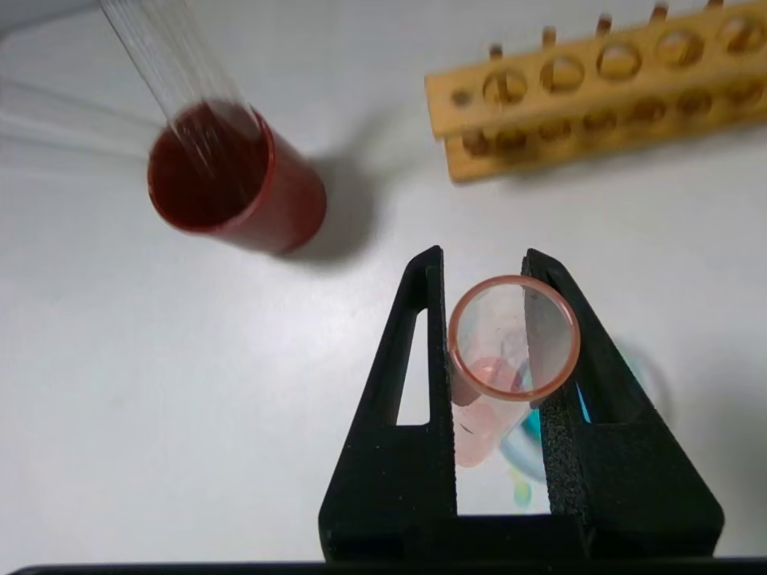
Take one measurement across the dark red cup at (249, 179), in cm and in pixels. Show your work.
Actual size: about 11.1 cm
Edges: (150, 153), (326, 199)
Size in the image = sqrt((326 - 150)^2 + (199 - 153)^2) = 182 px
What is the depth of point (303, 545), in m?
0.345
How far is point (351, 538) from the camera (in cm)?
6.7
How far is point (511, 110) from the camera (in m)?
0.273
